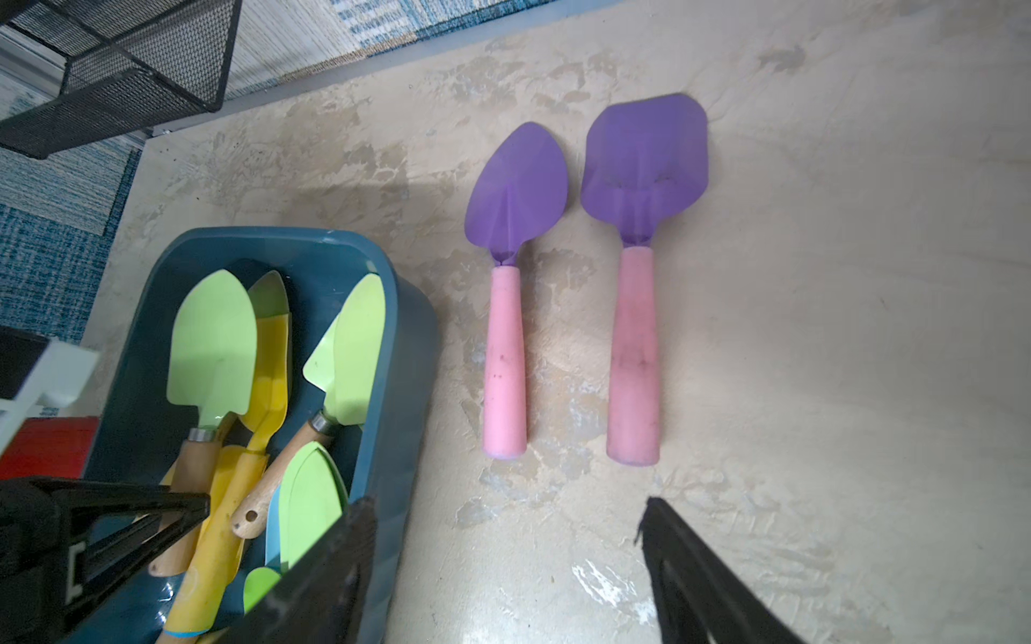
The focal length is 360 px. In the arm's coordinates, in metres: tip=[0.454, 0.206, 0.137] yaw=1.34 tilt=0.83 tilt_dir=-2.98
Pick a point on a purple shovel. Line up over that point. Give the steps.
Purple shovel: at (646, 173)
Where the gripper would land: (592, 478)
Offset right in the image ≈ 0.042 m
Offset up in the image ≈ 0.148 m
Image right, in the arm's axes = (cos(yaw), sin(yaw)) = (cos(1.34), sin(1.34)) = (0.229, 0.973)
Image up, in the arm's axes = (-sin(yaw), cos(yaw)) = (-0.973, 0.229)
Move = offset right × image right + offset up × image up = 0.042 × (0.229, 0.973) + 0.148 × (-0.973, 0.229) = (-0.134, 0.075) m
Goal = tip + move = (0.454, 0.206) + (-0.134, 0.075) = (0.320, 0.281) m
Distance to move = √((-0.134)² + 0.075²) = 0.154 m
Lined up before moving (within 0.02 m)? 0.154 ≥ 0.02, so no
